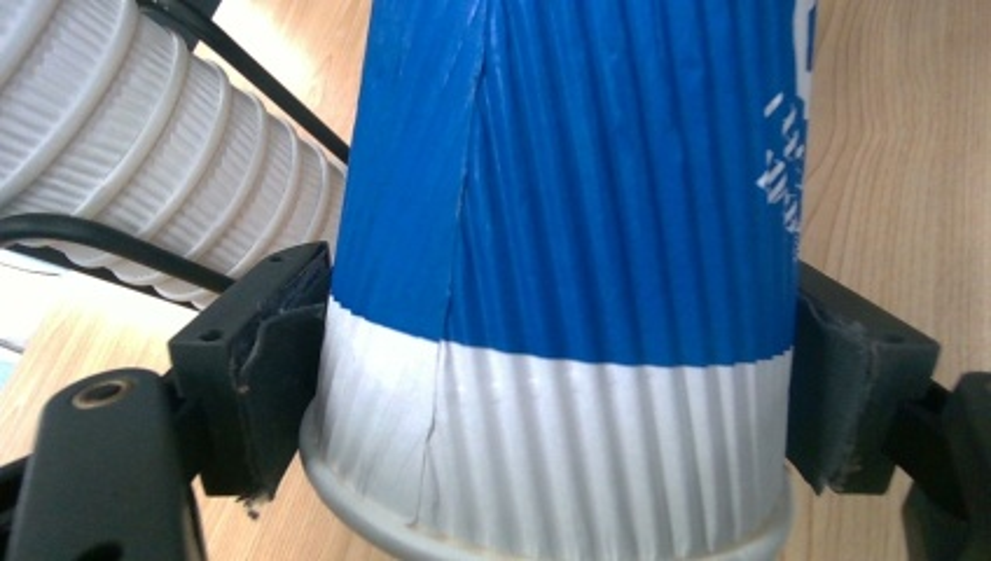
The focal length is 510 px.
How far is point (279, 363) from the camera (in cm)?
6.7
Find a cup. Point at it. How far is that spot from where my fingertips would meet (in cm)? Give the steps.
Where the fingertips would meet: at (540, 289), depth ~ 11.2 cm
Cup: at (562, 234), depth ~ 4.8 cm
Ahead = object depth - fingertip depth = 4.8 - 11.2 = -6.4 cm
Right of the fingertips ~ -0.4 cm
Down from the fingertips ~ -0.6 cm
Straight-line distance = sqrt(ahead**2 + right**2 + down**2) = sqrt((-6.4)**2 + (-0.4)**2 + (-0.6)**2) = 6.4 cm
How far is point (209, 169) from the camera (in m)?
0.152
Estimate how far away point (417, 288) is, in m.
0.052
